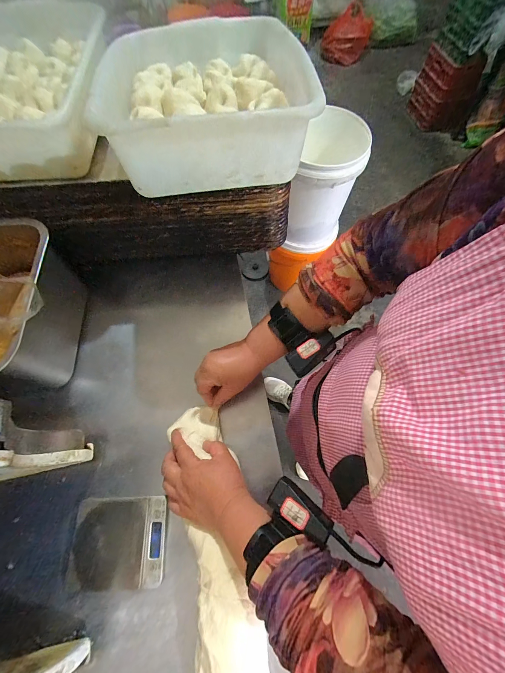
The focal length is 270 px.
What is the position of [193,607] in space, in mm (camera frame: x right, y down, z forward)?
(-79, 358, 353)

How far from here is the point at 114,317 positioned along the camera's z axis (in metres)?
0.559

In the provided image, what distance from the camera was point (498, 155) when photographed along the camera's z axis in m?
0.189

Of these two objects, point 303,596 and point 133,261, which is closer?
point 303,596

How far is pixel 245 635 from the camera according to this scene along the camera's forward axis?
0.981 ft

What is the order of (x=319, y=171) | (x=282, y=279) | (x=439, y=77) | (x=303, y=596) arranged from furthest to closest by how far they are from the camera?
(x=439, y=77) > (x=282, y=279) > (x=319, y=171) > (x=303, y=596)

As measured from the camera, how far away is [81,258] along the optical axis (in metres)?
0.495

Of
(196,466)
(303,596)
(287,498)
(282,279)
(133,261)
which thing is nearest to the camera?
(303,596)

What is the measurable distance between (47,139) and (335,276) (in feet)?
1.411

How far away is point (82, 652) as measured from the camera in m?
0.310

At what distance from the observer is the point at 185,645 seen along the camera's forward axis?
13.41 inches

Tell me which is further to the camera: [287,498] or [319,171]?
[319,171]

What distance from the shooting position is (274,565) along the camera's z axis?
9.88 inches

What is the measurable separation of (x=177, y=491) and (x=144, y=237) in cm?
42.5

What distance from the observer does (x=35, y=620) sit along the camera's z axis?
0.347 meters

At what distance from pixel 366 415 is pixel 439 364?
0.068 m

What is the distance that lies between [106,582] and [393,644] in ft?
1.135

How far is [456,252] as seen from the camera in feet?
0.639

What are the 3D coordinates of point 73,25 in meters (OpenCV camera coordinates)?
(-0.314, -0.546, 0.467)

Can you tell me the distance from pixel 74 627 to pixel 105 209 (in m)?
0.594

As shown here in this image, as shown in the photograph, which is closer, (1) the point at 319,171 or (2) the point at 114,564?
(2) the point at 114,564

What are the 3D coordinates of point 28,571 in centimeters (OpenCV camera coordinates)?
(-30.9, 32.4, 36.7)

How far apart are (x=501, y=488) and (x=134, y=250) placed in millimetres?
569
